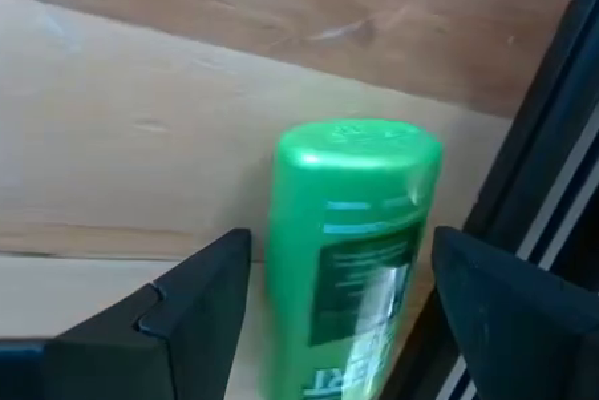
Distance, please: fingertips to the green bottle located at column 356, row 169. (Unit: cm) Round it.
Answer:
Right now, the green bottle located at column 356, row 169 is 3 cm from the gripper tips.
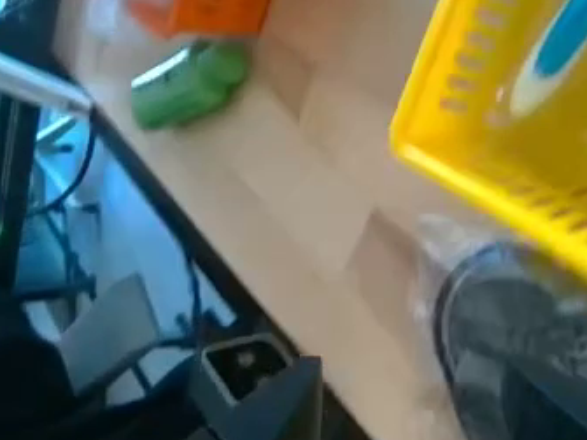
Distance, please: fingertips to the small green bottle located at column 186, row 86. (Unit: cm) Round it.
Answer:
Right now, the small green bottle located at column 186, row 86 is 28 cm from the gripper tips.
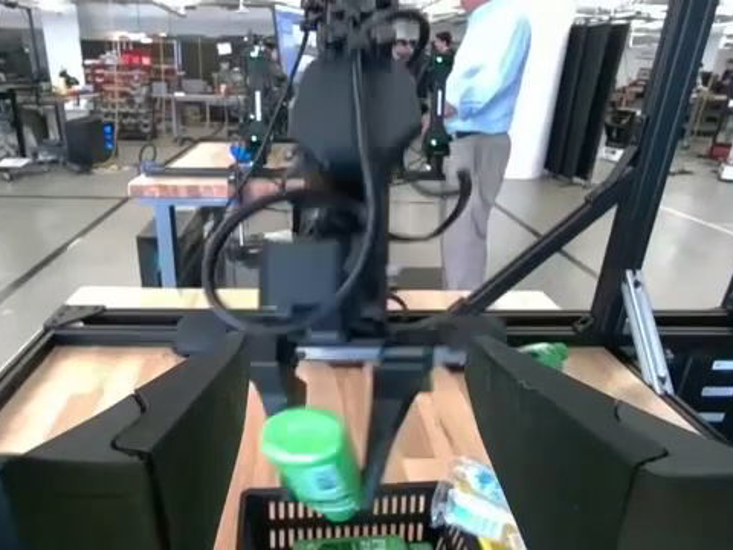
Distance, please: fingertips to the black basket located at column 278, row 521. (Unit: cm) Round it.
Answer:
Right now, the black basket located at column 278, row 521 is 30 cm from the gripper tips.
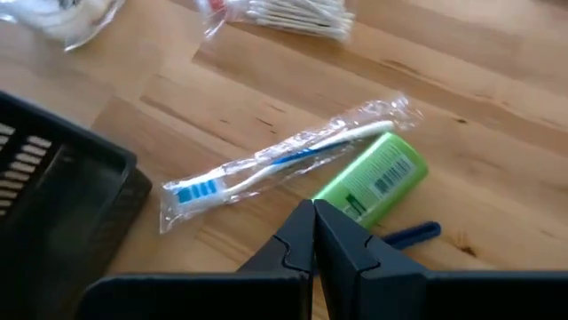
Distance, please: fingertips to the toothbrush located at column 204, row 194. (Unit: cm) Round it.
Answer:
Right now, the toothbrush located at column 204, row 194 is 11 cm from the gripper tips.
